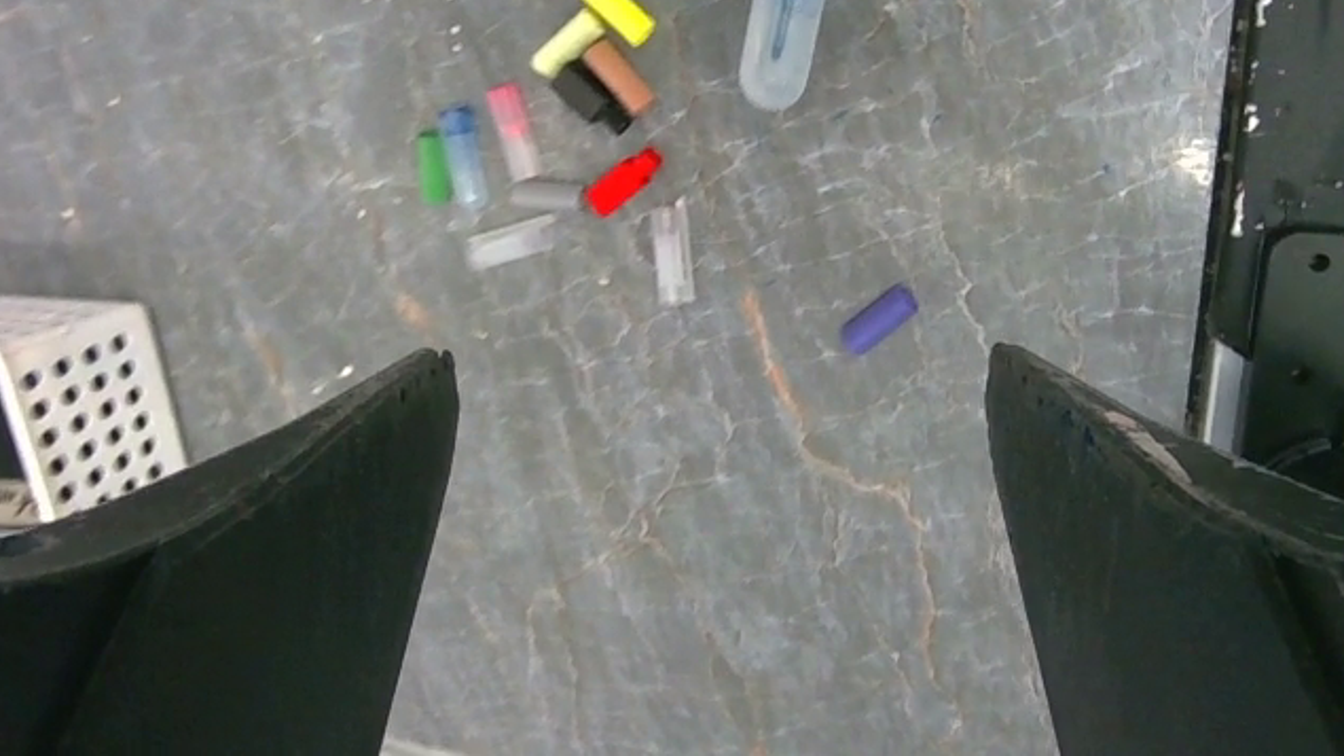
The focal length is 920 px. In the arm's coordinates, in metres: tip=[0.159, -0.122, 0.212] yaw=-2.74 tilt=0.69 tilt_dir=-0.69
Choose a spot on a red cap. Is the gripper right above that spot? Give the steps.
Red cap: at (619, 185)
Where the gripper would land: (919, 155)
Offset right in the image ≈ -0.116 m
Offset up in the image ≈ -0.017 m
Image right, in the arm's axes = (cos(yaw), sin(yaw)) = (cos(-2.74), sin(-2.74)) = (-0.920, -0.391)
Image up, in the arm's axes = (-sin(yaw), cos(yaw)) = (0.391, -0.920)
Move = offset right × image right + offset up × image up = -0.116 × (-0.920, -0.391) + (-0.017) × (0.391, -0.920) = (0.100, 0.061) m
New position = tip + move = (0.159, -0.122) + (0.100, 0.061) = (0.259, -0.061) m
Distance to move = √(0.100² + 0.061²) = 0.117 m
Lined up (within 0.02 m)? 0.117 ≥ 0.02, so no
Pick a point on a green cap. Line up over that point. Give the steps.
Green cap: at (432, 157)
Where the gripper would land: (919, 155)
Offset right in the image ≈ -0.205 m
Offset up in the image ≈ -0.011 m
Image right, in the arm's axes = (cos(yaw), sin(yaw)) = (cos(-2.74), sin(-2.74)) = (-0.920, -0.391)
Image up, in the arm's axes = (-sin(yaw), cos(yaw)) = (0.391, -0.920)
Move = offset right × image right + offset up × image up = -0.205 × (-0.920, -0.391) + (-0.011) × (0.391, -0.920) = (0.184, 0.090) m
New position = tip + move = (0.159, -0.122) + (0.184, 0.090) = (0.343, -0.032) m
Distance to move = √(0.184² + 0.090²) = 0.205 m
Lined up already (within 0.02 m)? 0.205 ≥ 0.02, so no
